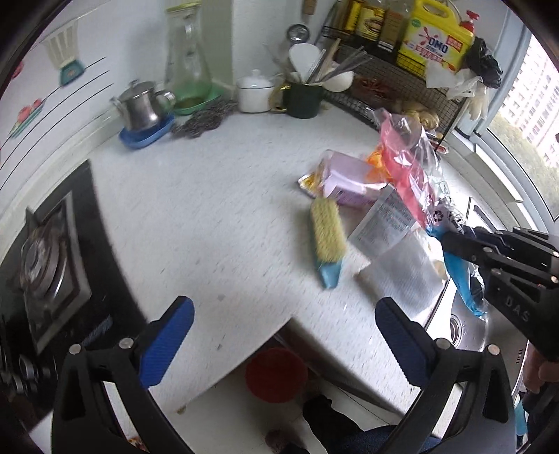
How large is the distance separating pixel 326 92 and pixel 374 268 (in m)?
0.445

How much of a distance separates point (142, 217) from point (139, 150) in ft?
0.581

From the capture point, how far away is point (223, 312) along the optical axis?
8.60 inches

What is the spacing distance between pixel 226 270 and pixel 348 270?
5.80 inches

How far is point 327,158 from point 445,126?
1.280 feet

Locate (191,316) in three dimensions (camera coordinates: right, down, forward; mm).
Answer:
(-47, 43, 99)

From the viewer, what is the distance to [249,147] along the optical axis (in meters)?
0.349

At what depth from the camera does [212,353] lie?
0.641 feet

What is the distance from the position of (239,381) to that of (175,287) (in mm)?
785

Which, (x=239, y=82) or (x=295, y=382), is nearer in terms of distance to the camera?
(x=239, y=82)

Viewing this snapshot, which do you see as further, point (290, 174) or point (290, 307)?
point (290, 174)

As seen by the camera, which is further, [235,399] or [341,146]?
[235,399]

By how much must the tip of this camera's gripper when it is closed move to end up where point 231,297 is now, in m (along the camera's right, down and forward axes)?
(-0.055, 0.036, 0.097)

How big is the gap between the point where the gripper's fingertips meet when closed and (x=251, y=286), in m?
0.113

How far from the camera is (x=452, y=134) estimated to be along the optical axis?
0.374 meters

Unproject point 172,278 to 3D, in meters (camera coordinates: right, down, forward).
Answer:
(-0.130, 0.053, 0.229)

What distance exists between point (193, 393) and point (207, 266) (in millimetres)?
151

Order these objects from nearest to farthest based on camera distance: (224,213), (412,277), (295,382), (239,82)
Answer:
(412,277), (224,213), (239,82), (295,382)

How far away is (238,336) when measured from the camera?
0.208 meters

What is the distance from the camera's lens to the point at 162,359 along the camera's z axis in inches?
2.66

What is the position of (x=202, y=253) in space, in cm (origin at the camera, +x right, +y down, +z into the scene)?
(-9.6, 2.3, 24.9)

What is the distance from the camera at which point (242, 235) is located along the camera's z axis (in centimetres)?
26.6

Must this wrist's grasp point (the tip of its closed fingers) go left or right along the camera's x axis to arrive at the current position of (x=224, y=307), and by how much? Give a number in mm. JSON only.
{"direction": "left", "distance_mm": 62}

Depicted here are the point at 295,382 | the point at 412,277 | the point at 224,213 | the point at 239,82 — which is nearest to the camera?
the point at 412,277

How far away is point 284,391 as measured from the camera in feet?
2.166

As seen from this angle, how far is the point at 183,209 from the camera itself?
0.909 feet

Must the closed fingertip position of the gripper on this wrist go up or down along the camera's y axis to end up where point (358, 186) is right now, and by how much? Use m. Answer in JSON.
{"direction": "up", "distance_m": 0.097}
